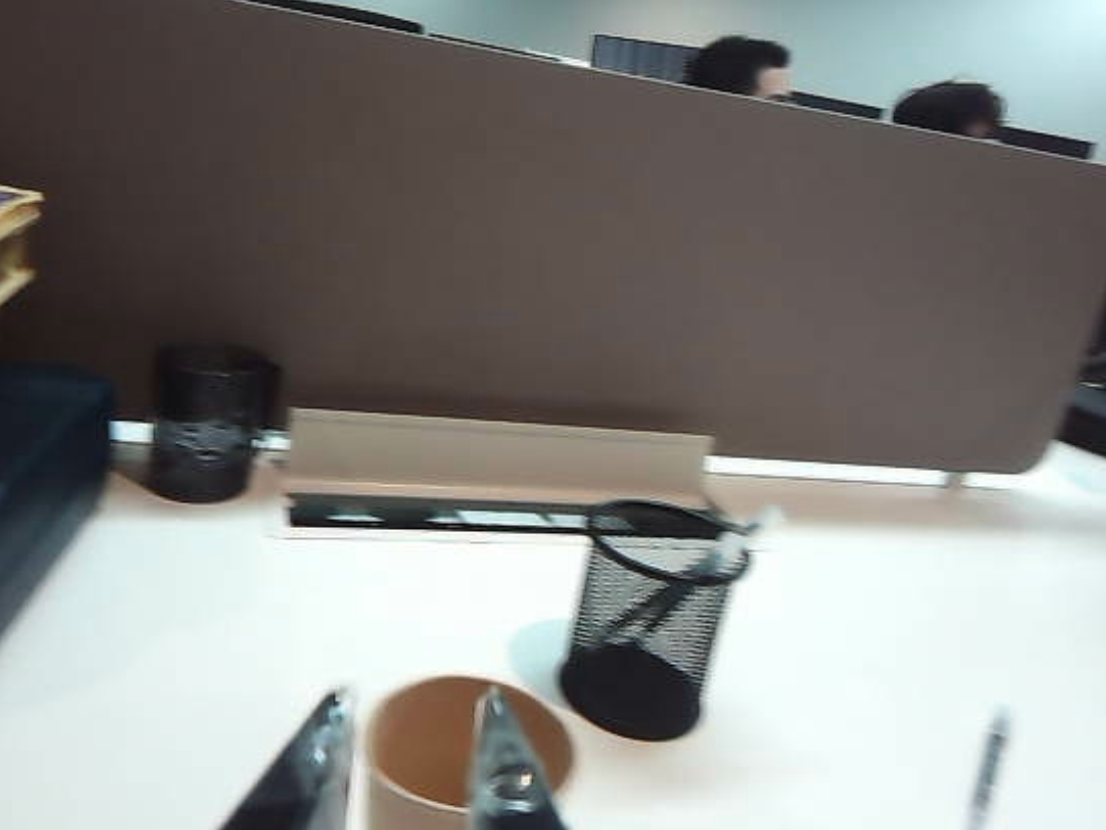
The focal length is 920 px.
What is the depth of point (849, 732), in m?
0.523
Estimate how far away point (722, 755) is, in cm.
48.7
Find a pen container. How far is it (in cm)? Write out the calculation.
Position in the image: (634, 587)
Edges: (634, 736), (673, 508)
Span in pixels = √((673 − 634)² + (736 − 508)²) = 231 px
Physical span ≈ 12.7 cm
Distance = focal length × physical span / span in pixels = 920 × 12.7 / 231 = 50.6 cm
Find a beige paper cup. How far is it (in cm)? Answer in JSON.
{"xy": [420, 730], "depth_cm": 35.1}
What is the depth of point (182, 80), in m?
0.658
